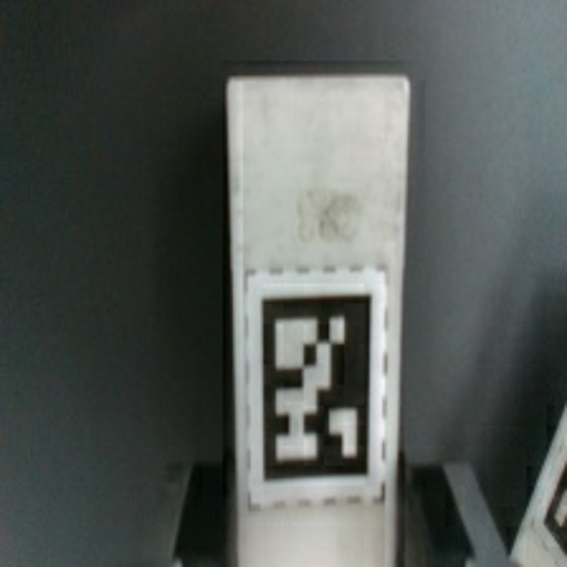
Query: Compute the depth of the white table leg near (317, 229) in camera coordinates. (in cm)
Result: It's about 6.2 cm away.
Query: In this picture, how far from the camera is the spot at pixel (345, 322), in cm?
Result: 6.4 cm.
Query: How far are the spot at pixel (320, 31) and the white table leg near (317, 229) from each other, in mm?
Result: Estimated: 42 mm.
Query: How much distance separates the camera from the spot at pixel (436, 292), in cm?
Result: About 10.3 cm.
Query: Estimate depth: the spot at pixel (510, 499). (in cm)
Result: It's roughly 11.1 cm from the lens.
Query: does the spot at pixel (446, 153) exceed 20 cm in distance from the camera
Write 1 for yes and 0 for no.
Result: 0
